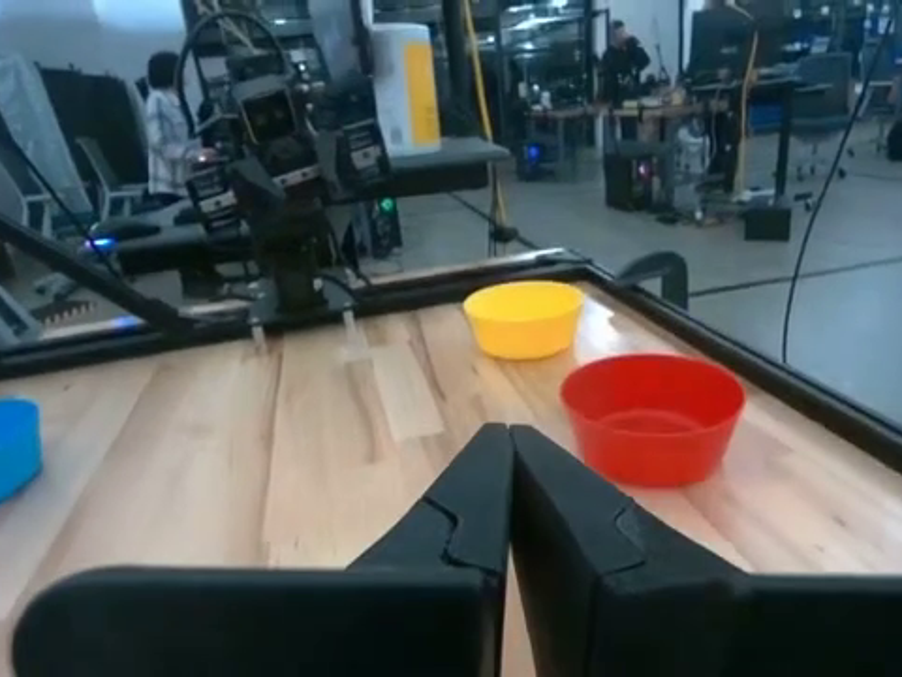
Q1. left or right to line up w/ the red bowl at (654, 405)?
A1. right

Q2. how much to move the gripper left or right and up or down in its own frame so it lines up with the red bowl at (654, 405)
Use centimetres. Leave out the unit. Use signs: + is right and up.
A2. (13.5, -14.8)

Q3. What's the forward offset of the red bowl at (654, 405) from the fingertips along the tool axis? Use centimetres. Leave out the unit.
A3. 31.3

